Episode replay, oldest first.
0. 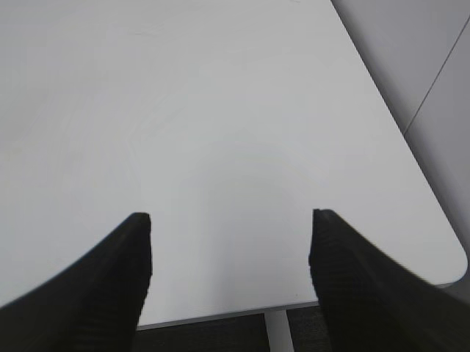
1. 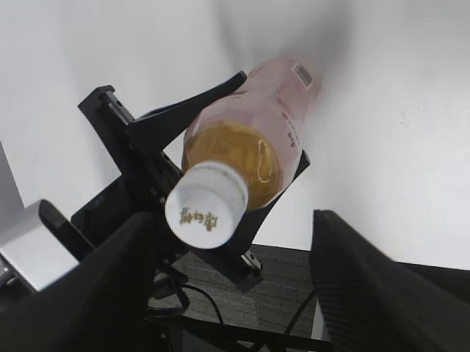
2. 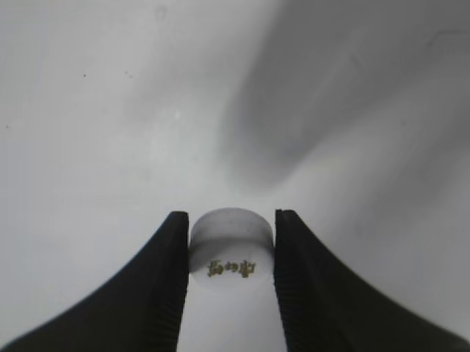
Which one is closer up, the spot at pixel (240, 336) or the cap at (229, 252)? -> The cap at (229, 252)
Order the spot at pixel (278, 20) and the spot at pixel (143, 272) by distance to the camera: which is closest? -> The spot at pixel (143, 272)
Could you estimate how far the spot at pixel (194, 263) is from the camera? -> Approximately 11.5 cm
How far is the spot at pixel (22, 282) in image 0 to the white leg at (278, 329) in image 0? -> Approximately 69.2 cm
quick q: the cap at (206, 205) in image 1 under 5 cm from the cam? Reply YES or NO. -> NO
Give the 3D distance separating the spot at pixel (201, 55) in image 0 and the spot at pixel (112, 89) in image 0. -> Approximately 13.5 cm
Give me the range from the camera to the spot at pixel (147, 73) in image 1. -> Approximately 41.8 cm
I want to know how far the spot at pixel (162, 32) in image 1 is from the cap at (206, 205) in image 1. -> Approximately 30.7 cm
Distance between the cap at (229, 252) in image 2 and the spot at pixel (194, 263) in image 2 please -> Approximately 1.2 cm
